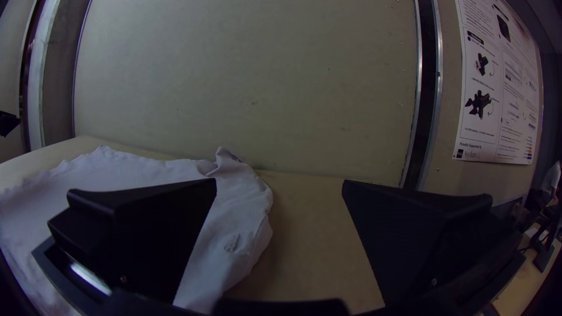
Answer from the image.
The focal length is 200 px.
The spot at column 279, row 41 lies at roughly 0.527 m from the camera.
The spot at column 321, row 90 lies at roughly 0.541 m from the camera.
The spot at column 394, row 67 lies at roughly 0.511 m from the camera.
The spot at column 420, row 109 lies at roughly 0.517 m from the camera.
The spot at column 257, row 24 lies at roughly 0.524 m from the camera.
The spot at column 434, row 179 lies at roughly 0.542 m from the camera.
